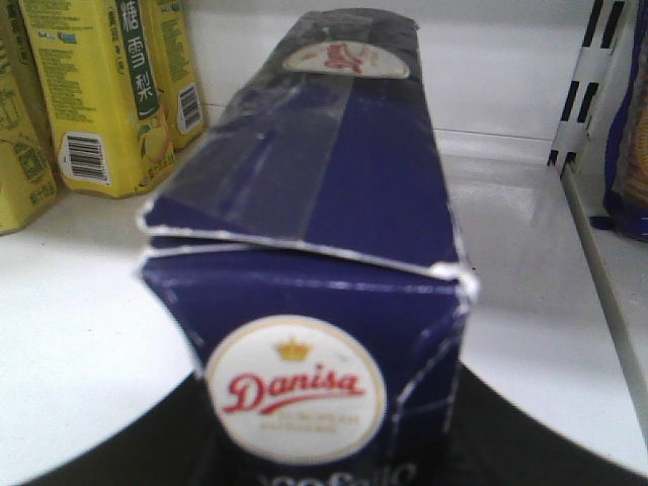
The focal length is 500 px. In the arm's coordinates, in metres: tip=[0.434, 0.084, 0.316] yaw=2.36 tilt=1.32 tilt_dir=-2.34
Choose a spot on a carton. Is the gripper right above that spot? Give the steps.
Carton: at (307, 263)
Where the gripper would land: (323, 352)
Gap right in the image ≈ -0.002 m
Gap up in the image ≈ -0.034 m (measured in the arm's xy plane; from this camera angle, the point appears above the landing spot)
Image right, in the arm's axes = (cos(yaw), sin(yaw)) = (cos(2.36), sin(2.36)) = (-0.710, 0.704)
Image up, in the arm's axes = (-sin(yaw), cos(yaw)) = (-0.704, -0.710)
Move = gap right × image right + gap up × image up = -0.002 × (-0.710, 0.704) + (-0.034) × (-0.704, -0.710) = (0.025, 0.023) m
New position = tip + move = (0.434, 0.084) + (0.025, 0.023) = (0.459, 0.107) m
Distance to move = √(0.025² + 0.023²) = 0.034 m
Lined up (within 0.02 m)? 0.034 ≥ 0.02, so no
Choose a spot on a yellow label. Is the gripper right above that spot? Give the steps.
Yellow label: at (165, 24)
Where the gripper would land: (323, 352)
Gap right in the image ≈ -0.102 m
Gap up in the image ≈ 0.258 m
Image right, in the arm's axes = (cos(yaw), sin(yaw)) = (cos(2.36), sin(2.36)) = (-0.710, 0.704)
Image up, in the arm's axes = (-sin(yaw), cos(yaw)) = (-0.704, -0.710)
Move = gap right × image right + gap up × image up = -0.102 × (-0.710, 0.704) + 0.258 × (-0.704, -0.710) = (-0.109, -0.255) m
New position = tip + move = (0.434, 0.084) + (-0.109, -0.255) = (0.325, -0.171) m
Distance to move = √((-0.109)² + (-0.255)²) = 0.277 m
Lined up (within 0.02 m)? 0.277 ≥ 0.02, so no
